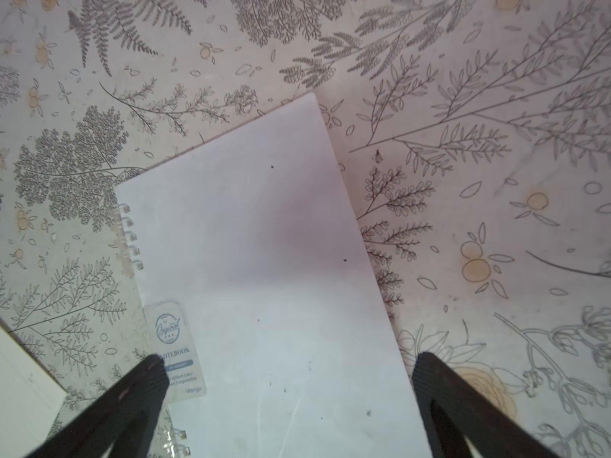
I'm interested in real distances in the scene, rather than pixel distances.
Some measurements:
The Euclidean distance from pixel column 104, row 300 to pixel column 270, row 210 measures 14.6 cm.
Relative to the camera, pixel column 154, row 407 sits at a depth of 8.7 cm.
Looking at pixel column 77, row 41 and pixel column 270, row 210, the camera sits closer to pixel column 270, row 210.
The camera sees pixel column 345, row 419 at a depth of 15.3 cm.
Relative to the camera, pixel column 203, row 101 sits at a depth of 17.3 cm.
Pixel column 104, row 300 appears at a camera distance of 18.5 cm.
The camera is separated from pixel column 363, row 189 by 15.3 cm.
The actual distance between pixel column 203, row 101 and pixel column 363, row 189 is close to 12.3 cm.
